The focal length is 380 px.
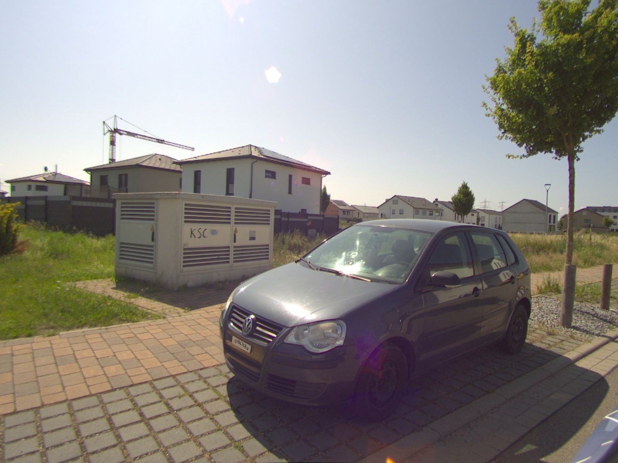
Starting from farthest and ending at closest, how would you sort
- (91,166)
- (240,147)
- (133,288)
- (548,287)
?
(91,166) → (240,147) → (548,287) → (133,288)

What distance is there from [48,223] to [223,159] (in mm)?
16417

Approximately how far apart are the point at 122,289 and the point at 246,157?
2533 cm

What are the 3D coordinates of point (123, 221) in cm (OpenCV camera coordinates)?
(-382, -20, 788)

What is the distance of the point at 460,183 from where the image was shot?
130ft

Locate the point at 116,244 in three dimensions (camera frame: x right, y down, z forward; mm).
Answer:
(-3929, 249, 7850)

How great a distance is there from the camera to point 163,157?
44.5 meters

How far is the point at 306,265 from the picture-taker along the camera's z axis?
3928 mm

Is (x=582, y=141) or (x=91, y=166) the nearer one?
(x=582, y=141)

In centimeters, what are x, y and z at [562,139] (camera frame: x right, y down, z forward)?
(450, -157, 679)

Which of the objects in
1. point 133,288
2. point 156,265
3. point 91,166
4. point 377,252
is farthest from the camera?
point 91,166

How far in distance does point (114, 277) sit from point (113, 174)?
3830cm

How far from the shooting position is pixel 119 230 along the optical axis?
797 centimetres

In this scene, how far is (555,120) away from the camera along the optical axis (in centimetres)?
641

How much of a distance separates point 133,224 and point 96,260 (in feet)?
7.12

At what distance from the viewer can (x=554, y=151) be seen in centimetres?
710

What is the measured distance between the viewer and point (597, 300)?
305 inches

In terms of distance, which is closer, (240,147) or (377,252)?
(377,252)

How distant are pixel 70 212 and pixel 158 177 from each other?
24291mm

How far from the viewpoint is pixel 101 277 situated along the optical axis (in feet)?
25.3

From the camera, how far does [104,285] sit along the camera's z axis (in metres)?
6.96

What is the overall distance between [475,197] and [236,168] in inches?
948

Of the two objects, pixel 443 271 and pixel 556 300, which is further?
pixel 556 300
